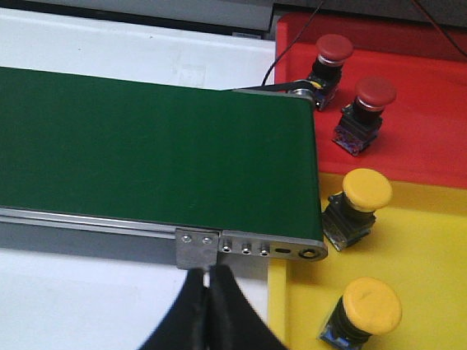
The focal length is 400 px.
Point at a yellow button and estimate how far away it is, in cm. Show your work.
Pixel: (371, 305)
Edges: (361, 328), (383, 283)
Size in pixels = √((383 - 361)² + (328 - 283)²) = 50 px
Actual size ≈ 3.5 cm
Depth = focal length · actual size / size in pixels = 400 · 3.5 / 50 = 28.0 cm
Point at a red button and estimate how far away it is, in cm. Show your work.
Pixel: (335, 47)
Edges: (317, 47), (352, 47)
Size in pixels = 352 - 317 = 35 px
Actual size ≈ 3.5 cm
Depth = focal length · actual size / size in pixels = 400 · 3.5 / 35 = 40.0 cm
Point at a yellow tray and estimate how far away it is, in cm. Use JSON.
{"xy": [417, 249], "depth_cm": 37.2}
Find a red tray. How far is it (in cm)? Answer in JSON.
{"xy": [422, 146], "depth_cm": 44.4}
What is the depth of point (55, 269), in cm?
34.9
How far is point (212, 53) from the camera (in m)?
0.527
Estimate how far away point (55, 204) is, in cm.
30.2
